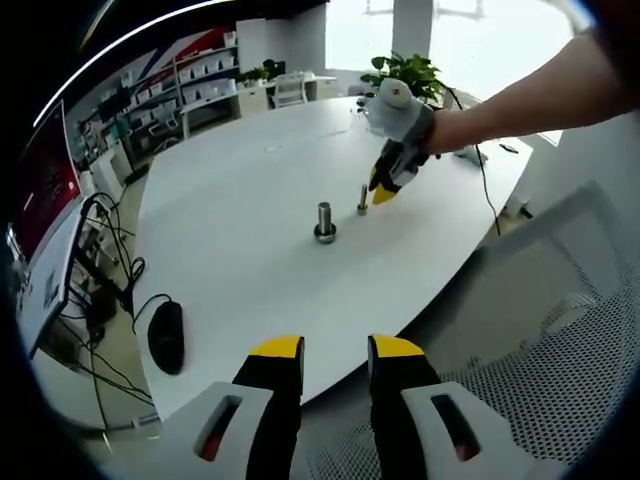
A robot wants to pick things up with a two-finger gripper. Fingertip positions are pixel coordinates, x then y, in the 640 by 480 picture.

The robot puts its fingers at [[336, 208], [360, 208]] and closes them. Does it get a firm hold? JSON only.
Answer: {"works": false, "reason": "misses"}

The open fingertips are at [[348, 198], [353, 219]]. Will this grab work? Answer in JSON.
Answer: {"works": false, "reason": "misses"}

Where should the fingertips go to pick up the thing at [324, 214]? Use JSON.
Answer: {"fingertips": [[313, 221], [336, 222]]}

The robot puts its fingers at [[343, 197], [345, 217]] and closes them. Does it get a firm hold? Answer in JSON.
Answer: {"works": false, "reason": "misses"}

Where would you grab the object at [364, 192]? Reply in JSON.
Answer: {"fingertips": [[350, 201], [374, 199]]}

